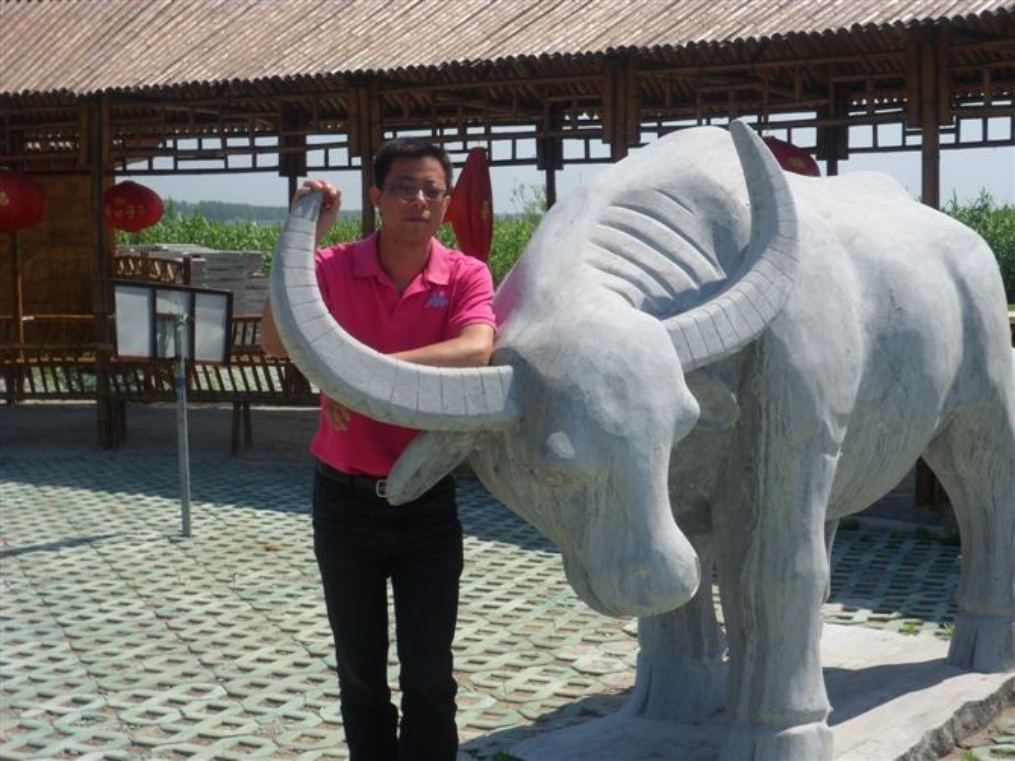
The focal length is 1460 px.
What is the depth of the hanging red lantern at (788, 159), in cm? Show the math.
Edges: (765, 143), (819, 167)
True size ≈ 37.0 cm
Size in the image = √((819 − 765)² + (167 − 143)²) = 59 px
Distance from the camera = focal length × true size ÷ size in the image = 1460 × 37.0 ÷ 59 = 915.6 cm
